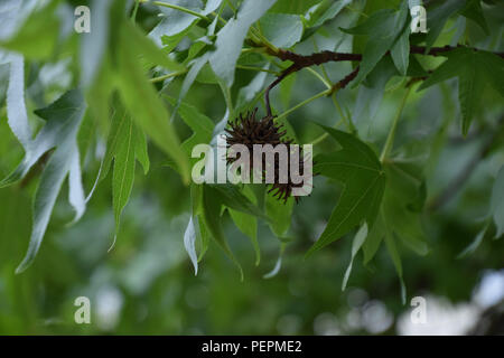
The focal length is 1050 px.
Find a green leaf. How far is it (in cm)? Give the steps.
Location: (56, 165)
Opposite edges: (20, 272), (70, 91)
Span in the image = √((70 - 20)² + (272 - 91)²) = 188 px
Physical span ≈ 7.1 cm
Depth = focal length · physical span / span in the image = 1050 · 7.1 / 188 = 39.7 cm
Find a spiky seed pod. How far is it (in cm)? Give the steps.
Location: (263, 137)
Opposite edges: (241, 114), (298, 200)
Span in the image = √((298 - 241)² + (200 - 114)²) = 103 px
Physical span ≈ 4.1 cm
Depth = focal length · physical span / span in the image = 1050 · 4.1 / 103 = 41.8 cm
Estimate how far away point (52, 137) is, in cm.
41.3
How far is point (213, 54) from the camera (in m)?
0.391
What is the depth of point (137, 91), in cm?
30.5
